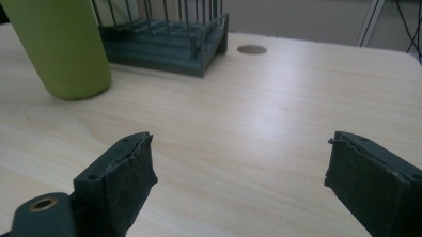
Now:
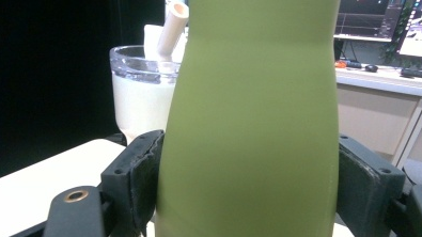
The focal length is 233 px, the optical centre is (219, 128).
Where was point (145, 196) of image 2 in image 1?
on the gripper
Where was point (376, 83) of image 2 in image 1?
out of view
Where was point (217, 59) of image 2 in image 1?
out of view
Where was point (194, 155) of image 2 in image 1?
out of view
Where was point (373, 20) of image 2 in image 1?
out of view
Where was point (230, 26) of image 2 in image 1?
out of view
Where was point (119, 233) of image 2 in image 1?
on the gripper
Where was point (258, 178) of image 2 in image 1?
out of view
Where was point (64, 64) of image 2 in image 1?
out of view
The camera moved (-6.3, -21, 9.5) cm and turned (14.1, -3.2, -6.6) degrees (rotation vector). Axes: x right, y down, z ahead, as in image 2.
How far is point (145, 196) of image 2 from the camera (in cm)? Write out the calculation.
In image 1: it moves with the camera, so can't triangulate
Depth by eye ≈ 7.7 cm
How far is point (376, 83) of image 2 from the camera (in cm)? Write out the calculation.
In image 1: out of view, so can't triangulate
Depth by eye ≈ 118.4 cm
